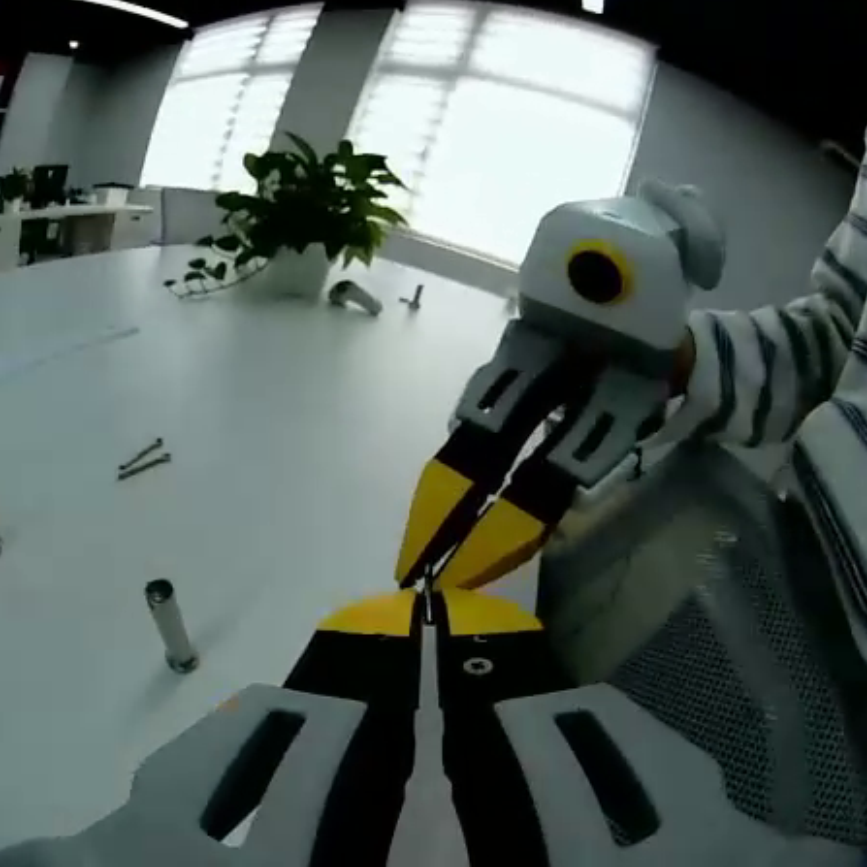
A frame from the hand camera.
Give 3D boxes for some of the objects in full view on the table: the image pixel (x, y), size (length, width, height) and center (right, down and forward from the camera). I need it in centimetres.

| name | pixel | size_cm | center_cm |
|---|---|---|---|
| metal cylinder | [181, 656] | [1.6, 1.0, 6.3] | [-11.7, 9.4, 14.6] |

